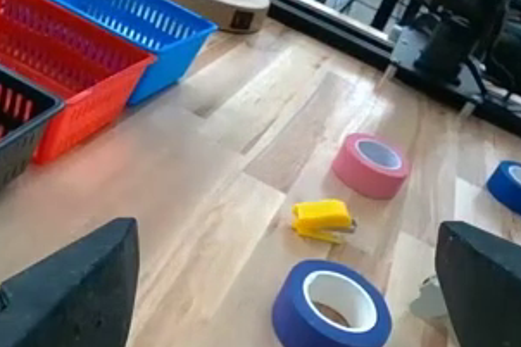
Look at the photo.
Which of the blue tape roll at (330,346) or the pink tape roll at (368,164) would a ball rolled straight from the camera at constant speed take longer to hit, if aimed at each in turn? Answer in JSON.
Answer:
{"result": "the pink tape roll"}
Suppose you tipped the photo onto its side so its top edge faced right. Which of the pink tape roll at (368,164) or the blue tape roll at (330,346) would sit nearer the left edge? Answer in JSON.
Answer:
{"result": "the blue tape roll"}
